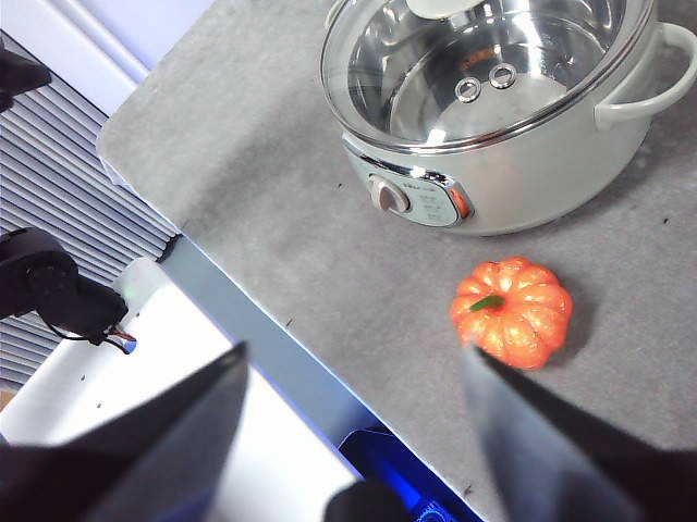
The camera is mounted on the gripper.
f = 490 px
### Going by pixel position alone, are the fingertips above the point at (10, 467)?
yes

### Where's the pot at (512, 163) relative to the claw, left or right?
right

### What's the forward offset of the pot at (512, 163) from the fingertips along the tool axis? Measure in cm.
about 20.2 cm

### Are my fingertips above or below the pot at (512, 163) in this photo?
below

